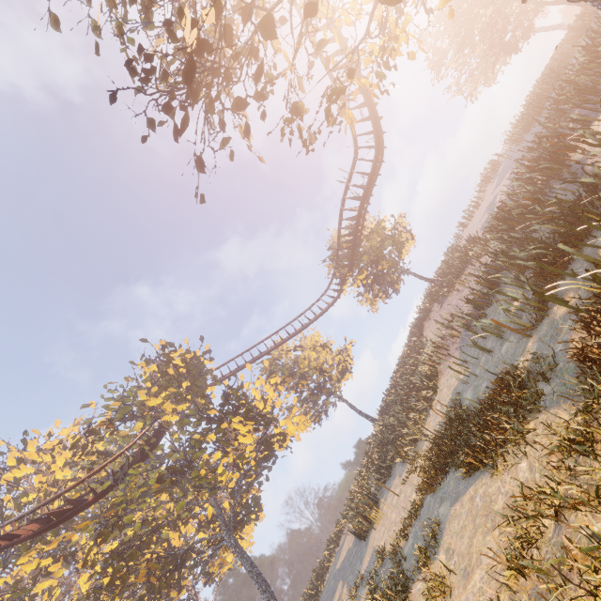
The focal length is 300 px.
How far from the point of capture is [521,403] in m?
6.18

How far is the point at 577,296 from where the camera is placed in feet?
21.0

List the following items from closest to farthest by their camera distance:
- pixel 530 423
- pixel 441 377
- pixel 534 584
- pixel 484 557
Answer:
pixel 534 584 → pixel 484 557 → pixel 530 423 → pixel 441 377

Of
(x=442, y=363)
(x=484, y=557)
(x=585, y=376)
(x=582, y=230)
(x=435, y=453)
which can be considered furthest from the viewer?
(x=442, y=363)

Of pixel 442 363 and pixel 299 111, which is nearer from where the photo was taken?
pixel 299 111

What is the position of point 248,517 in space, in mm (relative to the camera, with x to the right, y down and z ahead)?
(-3959, 16515, 22828)

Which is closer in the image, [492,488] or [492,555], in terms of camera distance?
[492,555]

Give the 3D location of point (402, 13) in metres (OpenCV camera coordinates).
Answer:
(3.20, -9.00, 9.43)

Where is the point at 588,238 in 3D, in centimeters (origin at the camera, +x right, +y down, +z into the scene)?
(675, -146, 705)

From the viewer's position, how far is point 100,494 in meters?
16.0

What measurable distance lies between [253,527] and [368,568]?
23.7 metres

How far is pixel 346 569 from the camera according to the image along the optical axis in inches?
692

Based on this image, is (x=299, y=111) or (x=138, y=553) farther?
(x=138, y=553)

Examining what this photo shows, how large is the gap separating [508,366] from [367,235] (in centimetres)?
2233

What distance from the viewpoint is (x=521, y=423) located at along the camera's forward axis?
5.90 m

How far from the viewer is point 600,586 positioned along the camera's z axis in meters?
2.90

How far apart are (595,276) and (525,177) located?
11.2m

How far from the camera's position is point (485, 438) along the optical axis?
286 inches

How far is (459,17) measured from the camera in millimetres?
27172

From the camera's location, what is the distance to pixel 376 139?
62.0 feet

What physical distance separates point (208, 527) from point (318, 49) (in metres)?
31.6

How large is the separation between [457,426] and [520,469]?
422 cm

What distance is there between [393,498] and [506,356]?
32.6 ft
